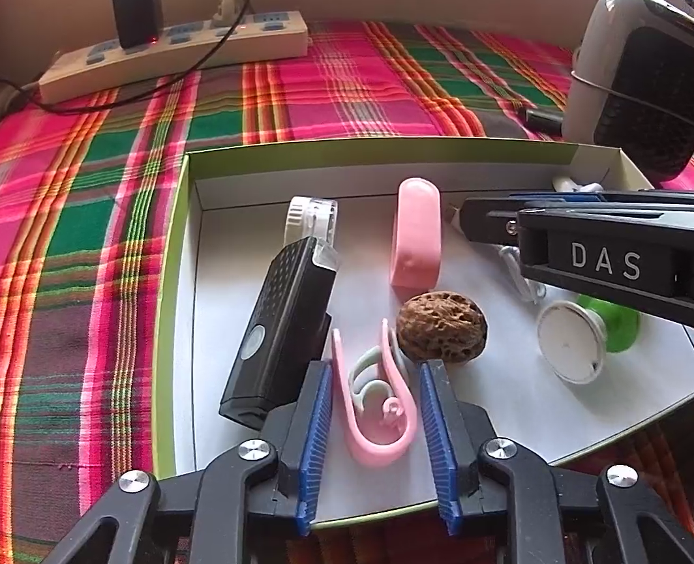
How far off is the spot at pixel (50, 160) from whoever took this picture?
213 mm from the camera.

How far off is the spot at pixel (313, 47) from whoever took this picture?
326 mm from the camera.

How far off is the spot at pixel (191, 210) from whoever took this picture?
161 mm from the camera.

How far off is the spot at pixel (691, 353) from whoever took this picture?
148 mm from the camera.

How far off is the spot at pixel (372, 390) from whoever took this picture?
124 mm from the camera.

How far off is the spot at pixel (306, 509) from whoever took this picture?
71 mm from the camera.

